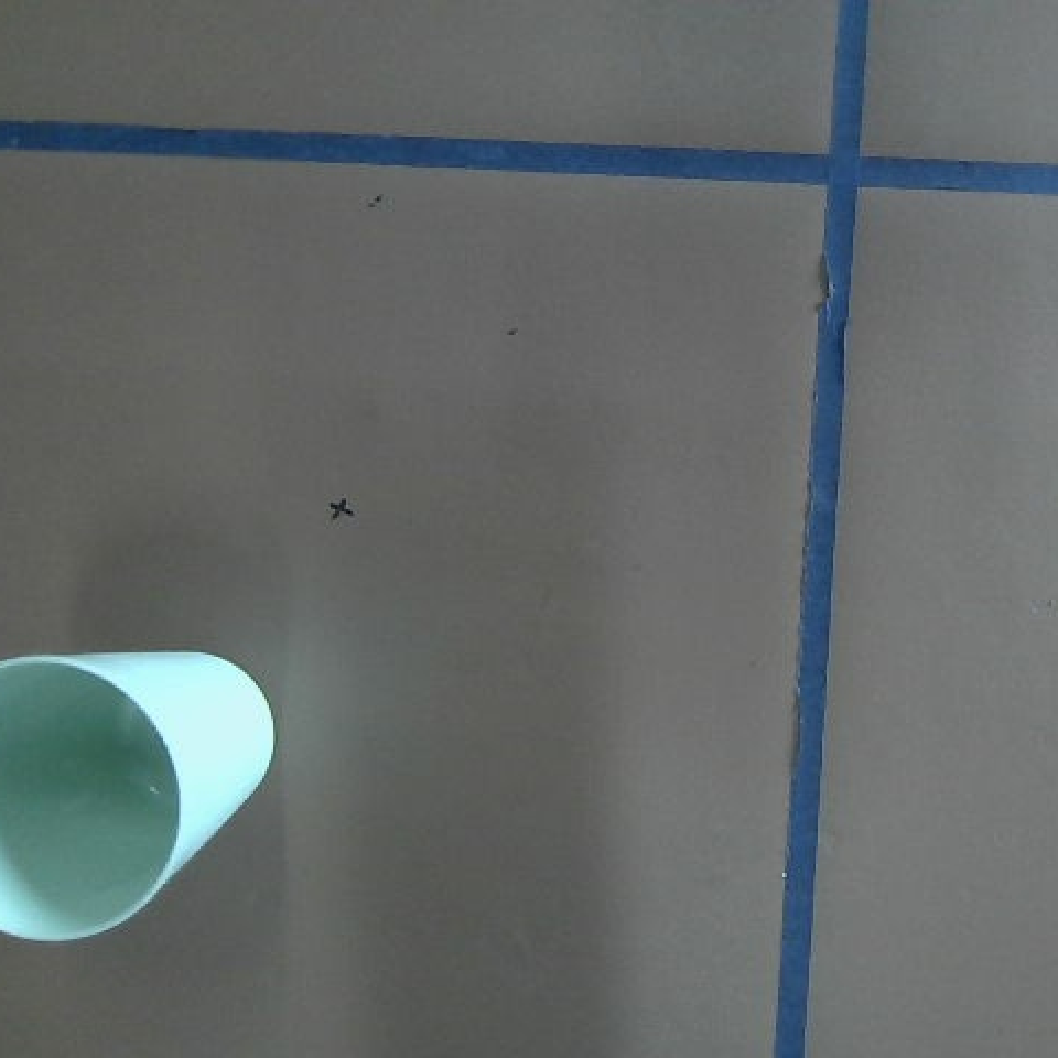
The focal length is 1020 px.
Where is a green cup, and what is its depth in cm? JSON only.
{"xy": [111, 759], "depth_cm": 34.4}
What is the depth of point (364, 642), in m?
0.350
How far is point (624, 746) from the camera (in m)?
0.348
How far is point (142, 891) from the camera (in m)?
0.282
